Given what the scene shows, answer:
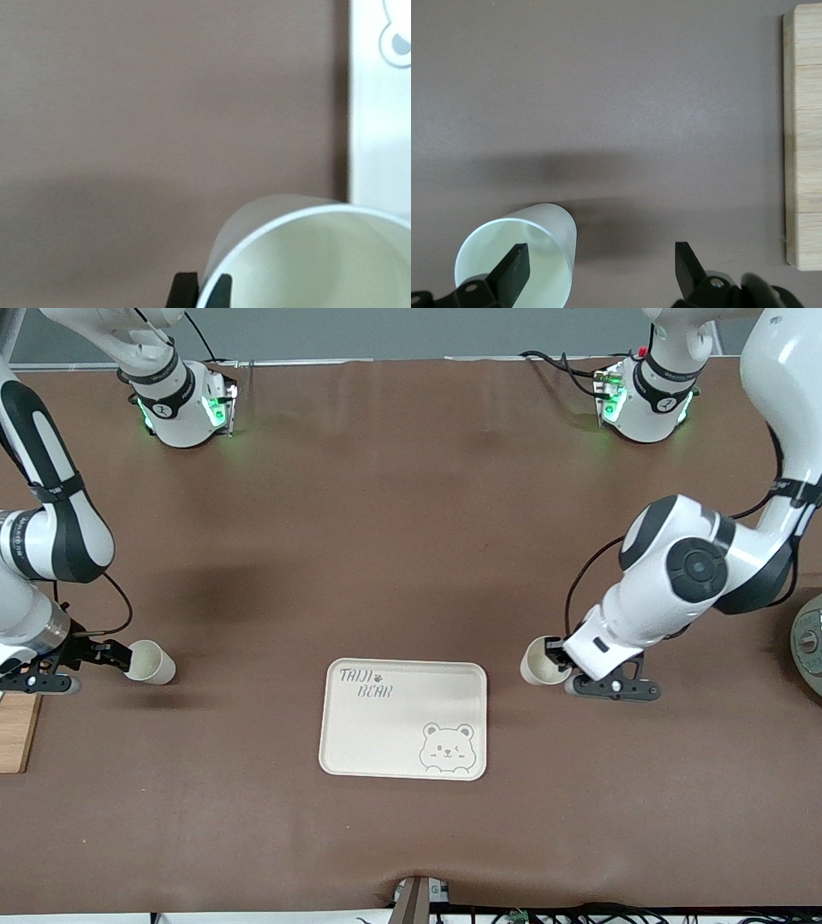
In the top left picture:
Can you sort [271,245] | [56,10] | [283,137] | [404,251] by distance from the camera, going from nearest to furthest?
[404,251] → [271,245] → [56,10] → [283,137]

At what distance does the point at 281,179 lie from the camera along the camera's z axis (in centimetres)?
32.4

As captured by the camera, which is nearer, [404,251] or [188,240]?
[404,251]

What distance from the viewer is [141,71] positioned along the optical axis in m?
0.306

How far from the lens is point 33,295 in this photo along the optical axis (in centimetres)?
32.0

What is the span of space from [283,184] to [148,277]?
104 millimetres

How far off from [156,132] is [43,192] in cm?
7.7

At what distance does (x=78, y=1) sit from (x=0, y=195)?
0.406 feet

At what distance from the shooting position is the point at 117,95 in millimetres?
307

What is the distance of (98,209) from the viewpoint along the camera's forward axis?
0.316 m

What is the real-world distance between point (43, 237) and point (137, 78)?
113 millimetres

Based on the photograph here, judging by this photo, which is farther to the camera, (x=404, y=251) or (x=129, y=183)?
(x=129, y=183)

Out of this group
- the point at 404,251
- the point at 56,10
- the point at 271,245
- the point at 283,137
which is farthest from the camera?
the point at 283,137

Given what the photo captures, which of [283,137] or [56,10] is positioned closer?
[56,10]

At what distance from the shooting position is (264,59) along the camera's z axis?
1.022 feet

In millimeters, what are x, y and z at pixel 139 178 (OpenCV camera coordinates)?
(-41, 15, 315)

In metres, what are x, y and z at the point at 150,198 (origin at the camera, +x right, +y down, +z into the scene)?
(-0.034, 0.028, 0.318)

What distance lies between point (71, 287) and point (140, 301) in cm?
4.4

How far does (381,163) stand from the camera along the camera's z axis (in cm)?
32.6

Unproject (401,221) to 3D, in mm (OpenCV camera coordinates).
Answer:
(66, 22, 167)

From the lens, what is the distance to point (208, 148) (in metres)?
0.317

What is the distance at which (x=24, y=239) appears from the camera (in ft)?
1.032

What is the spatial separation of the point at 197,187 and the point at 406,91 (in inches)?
5.84
